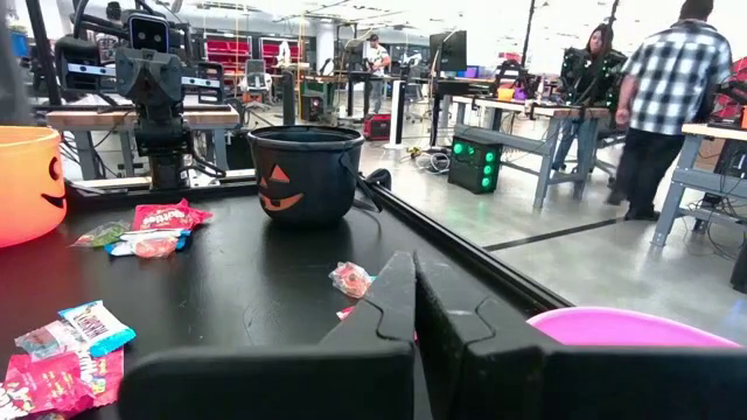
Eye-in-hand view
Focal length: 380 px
State whether the pink bowl @ (579,326) appears left or right of the gripper. -> right
How far does the arm still need to advance before the fingertips are even with the pink bowl @ (579,326)? [centimetres] -> 7.7cm
I'd like to know the vertical offset, gripper frame, from my fingers' line to the pink bowl @ (579,326). [centimetres] -> 7.9cm down
